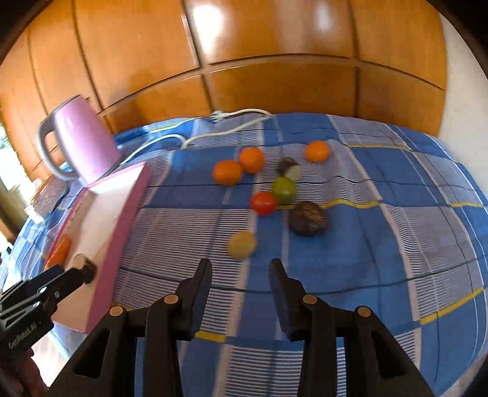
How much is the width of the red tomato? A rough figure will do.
Roughly 27 mm.
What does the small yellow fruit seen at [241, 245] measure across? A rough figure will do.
Around 25 mm across.
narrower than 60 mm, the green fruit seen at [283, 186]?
yes
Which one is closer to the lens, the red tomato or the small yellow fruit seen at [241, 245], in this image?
It's the small yellow fruit.
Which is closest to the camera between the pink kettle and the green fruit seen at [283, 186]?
Looks like the green fruit.
